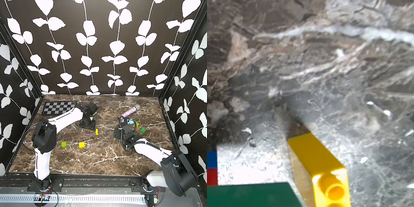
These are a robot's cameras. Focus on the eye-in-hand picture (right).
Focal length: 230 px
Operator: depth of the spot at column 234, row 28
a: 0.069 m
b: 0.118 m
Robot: b
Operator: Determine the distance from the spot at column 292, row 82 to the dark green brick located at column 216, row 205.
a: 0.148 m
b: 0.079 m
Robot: b
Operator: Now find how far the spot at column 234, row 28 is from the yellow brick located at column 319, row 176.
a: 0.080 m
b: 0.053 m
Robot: a
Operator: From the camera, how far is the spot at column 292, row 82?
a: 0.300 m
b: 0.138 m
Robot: b
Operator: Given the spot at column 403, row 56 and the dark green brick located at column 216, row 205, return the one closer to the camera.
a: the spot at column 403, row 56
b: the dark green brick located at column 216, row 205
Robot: b
